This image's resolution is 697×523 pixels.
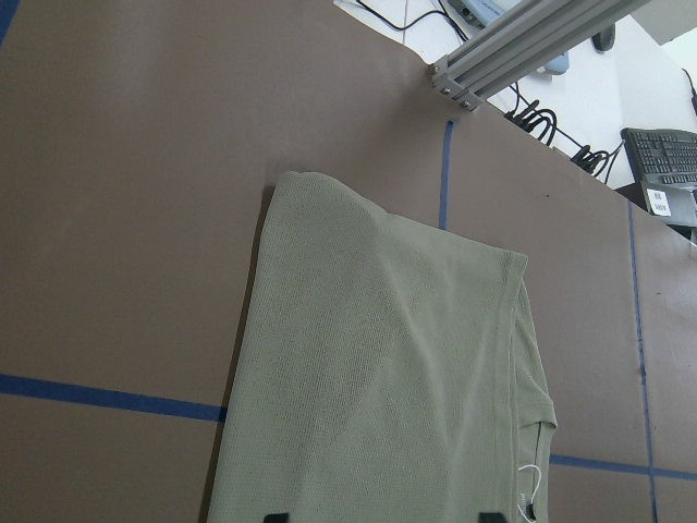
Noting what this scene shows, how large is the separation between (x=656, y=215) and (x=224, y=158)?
2.810 ft

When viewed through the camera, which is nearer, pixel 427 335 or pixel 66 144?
pixel 66 144

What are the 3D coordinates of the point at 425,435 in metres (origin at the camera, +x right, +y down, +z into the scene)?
(0.067, 0.150, 0.444)

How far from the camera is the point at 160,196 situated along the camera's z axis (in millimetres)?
358

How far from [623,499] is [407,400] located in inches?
14.31

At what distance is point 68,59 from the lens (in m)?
0.341

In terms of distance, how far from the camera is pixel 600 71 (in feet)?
3.580

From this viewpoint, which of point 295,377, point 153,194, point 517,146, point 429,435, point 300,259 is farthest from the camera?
point 517,146

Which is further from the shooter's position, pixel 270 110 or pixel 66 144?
pixel 270 110

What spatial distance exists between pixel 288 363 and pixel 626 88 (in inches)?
44.73

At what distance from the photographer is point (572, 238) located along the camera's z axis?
67.5cm

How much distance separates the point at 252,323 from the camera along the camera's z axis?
375 mm

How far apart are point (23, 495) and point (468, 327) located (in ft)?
1.269

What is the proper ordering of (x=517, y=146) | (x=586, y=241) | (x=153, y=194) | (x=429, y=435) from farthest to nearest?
1. (x=586, y=241)
2. (x=517, y=146)
3. (x=429, y=435)
4. (x=153, y=194)

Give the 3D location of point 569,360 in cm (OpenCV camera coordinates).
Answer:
(26.2, 11.4, 60.4)

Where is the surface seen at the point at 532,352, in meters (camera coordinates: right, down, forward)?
(0.203, 0.098, 0.562)

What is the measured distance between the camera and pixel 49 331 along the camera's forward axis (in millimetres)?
299

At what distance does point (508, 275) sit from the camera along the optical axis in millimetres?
573

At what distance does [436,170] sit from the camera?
21.29 inches

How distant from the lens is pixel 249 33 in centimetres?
43.6

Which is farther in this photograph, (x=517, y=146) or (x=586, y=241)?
(x=586, y=241)

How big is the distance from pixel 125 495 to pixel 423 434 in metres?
0.244

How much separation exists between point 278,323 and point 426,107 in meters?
0.306
